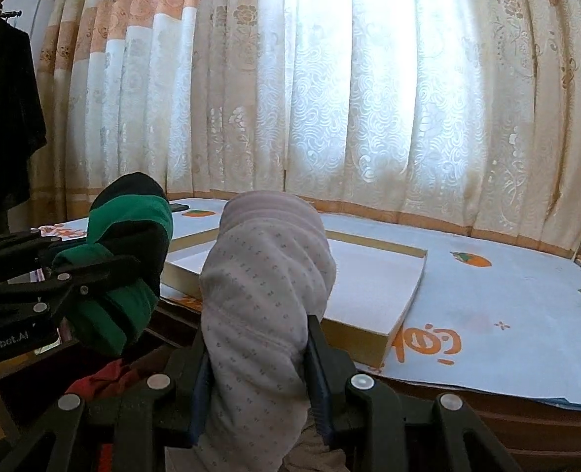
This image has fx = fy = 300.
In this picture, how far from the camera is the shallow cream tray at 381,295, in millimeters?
Roughly 329 mm from the viewpoint.
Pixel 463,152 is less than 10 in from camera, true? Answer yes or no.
no
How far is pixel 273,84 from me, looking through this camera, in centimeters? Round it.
Looks like 74 cm.
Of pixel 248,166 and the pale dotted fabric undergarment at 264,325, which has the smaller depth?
The pale dotted fabric undergarment at 264,325 sits closer.
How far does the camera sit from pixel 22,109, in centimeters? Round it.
79 cm.
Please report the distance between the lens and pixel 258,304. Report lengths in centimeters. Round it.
10 cm from the camera.
